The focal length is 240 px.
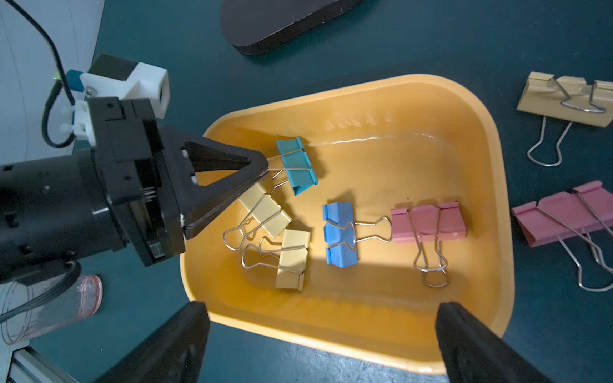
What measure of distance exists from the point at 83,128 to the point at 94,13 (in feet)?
2.022

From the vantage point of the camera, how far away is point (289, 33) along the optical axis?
0.283m

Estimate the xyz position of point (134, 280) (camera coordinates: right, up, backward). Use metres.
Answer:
(-0.244, -0.117, -0.355)

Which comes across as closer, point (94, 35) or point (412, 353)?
point (412, 353)

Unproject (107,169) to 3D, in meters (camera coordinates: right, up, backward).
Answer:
(-0.102, 0.011, -0.127)

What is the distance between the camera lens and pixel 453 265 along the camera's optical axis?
0.186m

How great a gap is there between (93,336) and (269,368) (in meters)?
0.313

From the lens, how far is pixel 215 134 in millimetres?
239

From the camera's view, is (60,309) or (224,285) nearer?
(224,285)

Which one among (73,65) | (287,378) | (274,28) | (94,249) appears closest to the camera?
(94,249)

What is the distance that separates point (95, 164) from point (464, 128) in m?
0.225

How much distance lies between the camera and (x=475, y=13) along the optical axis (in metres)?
0.206

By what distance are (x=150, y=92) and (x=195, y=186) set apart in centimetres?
8.9

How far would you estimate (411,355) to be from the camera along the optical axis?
140 mm

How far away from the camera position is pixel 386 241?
211 mm

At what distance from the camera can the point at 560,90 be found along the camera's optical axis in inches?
6.29

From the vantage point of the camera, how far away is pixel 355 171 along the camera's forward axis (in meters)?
0.232

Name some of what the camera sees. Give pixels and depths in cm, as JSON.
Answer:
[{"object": "box", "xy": [492, 193], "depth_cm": 13.4}]
